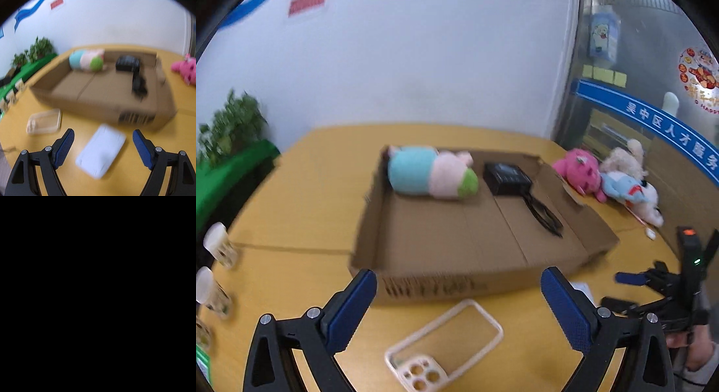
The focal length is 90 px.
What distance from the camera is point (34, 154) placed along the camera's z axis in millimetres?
61

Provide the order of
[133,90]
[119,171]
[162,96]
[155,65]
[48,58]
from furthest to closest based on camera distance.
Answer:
[48,58] > [155,65] > [133,90] > [162,96] > [119,171]

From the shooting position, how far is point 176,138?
0.501 feet

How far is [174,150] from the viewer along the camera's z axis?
0.443 ft

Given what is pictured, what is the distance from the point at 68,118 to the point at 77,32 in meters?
1.075

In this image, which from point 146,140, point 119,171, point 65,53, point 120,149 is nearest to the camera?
point 146,140

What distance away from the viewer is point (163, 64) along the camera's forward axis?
0.424 metres

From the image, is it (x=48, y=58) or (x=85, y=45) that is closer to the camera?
(x=85, y=45)

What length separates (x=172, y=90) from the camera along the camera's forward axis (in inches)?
10.70

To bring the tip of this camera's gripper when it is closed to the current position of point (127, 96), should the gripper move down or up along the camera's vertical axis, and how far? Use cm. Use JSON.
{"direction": "up", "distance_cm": 4.9}

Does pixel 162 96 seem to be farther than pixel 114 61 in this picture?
No

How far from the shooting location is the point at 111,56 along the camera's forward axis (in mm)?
438

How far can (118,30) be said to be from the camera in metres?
0.748

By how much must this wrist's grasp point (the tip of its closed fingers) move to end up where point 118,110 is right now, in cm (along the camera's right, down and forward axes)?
(2.8, -2.3, 3.2)

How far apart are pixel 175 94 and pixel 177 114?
0.103 meters

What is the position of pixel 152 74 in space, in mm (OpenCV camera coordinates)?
(234, -104, 344)

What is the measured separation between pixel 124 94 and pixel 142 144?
0.223m

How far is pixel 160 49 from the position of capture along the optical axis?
66.4cm

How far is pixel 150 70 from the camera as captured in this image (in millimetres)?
369

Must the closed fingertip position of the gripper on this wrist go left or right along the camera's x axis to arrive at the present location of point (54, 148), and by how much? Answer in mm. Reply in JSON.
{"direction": "left", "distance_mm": 51}

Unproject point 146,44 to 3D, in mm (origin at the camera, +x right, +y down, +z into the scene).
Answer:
(474, -552, 736)

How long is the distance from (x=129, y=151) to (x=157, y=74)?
226mm

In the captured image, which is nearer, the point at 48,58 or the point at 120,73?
the point at 120,73

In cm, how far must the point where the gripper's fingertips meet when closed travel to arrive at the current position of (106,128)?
7.3

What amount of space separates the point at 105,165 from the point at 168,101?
0.615 feet

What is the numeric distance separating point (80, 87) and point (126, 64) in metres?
0.202

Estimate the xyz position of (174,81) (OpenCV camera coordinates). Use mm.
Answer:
(334, -79, 307)
